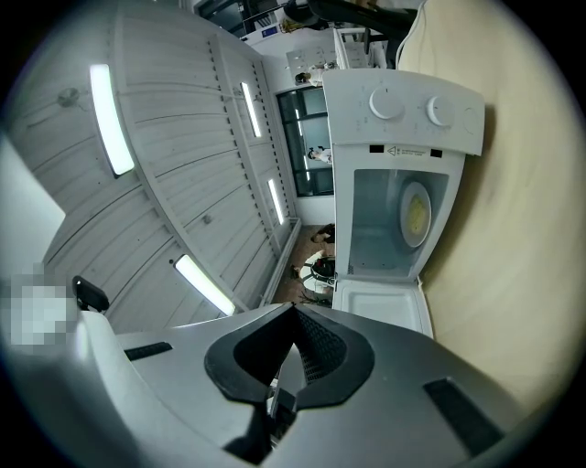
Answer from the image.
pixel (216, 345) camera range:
5cm
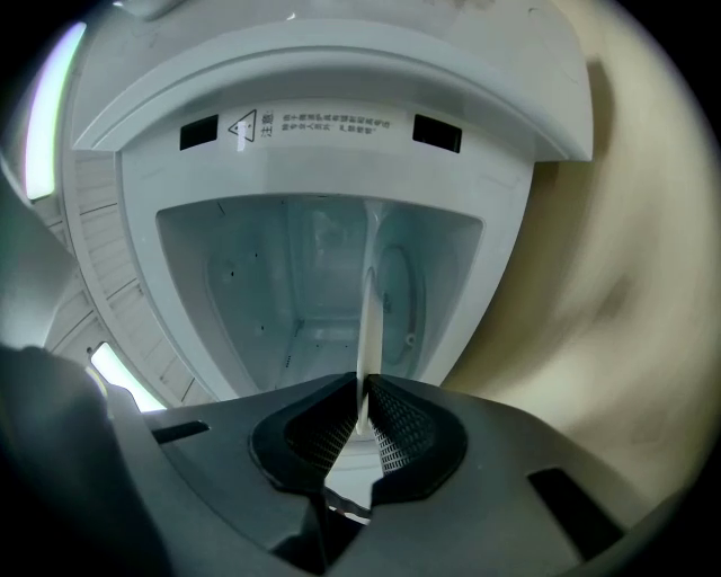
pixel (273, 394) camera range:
7cm
